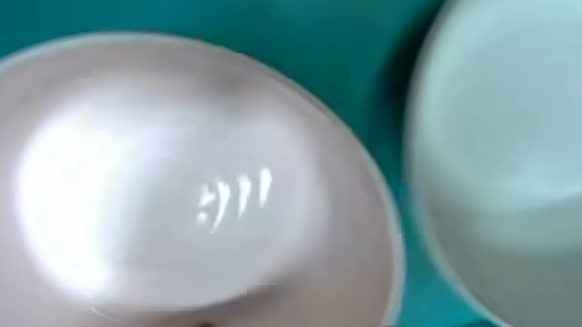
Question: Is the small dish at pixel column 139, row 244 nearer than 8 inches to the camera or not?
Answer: Yes.

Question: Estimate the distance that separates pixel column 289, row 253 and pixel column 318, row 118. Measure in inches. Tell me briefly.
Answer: Estimated: 1.8 inches.

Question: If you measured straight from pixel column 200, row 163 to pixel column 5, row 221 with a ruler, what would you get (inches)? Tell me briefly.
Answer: Just about 2.1 inches.

